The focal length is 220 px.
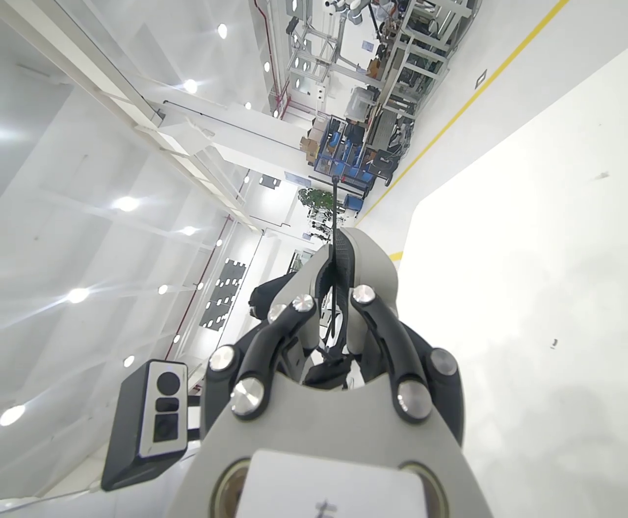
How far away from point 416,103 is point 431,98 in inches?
23.09

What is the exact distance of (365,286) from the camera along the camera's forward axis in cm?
9.2

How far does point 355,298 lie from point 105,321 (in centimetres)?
637.5

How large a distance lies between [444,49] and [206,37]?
460.5 cm

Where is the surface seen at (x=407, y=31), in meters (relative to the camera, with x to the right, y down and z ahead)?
(1.027, -2.891, 2.993)

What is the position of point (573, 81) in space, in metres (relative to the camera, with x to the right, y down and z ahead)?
(1.217, -0.815, 1.097)

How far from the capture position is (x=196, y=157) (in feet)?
15.499

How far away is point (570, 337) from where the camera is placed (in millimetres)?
237

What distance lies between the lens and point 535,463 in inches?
9.01

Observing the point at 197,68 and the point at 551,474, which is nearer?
the point at 551,474

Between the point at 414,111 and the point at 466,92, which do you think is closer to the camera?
the point at 466,92

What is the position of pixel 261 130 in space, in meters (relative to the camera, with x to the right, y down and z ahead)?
(-1.626, -2.546, 4.940)

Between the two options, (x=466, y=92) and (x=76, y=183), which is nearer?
(x=466, y=92)

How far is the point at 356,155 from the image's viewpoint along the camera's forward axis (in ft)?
15.514

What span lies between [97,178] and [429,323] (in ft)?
17.688

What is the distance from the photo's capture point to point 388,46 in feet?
11.445

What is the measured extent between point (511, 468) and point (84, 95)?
5523 millimetres

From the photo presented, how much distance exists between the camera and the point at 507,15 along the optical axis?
6.282 ft

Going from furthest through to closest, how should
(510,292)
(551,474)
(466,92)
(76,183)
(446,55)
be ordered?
(76,183), (446,55), (466,92), (510,292), (551,474)

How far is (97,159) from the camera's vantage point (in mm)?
3600

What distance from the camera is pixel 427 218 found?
0.660 meters

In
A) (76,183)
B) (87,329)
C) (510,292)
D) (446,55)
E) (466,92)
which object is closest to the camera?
(510,292)

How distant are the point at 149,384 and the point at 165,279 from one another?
6.840 meters
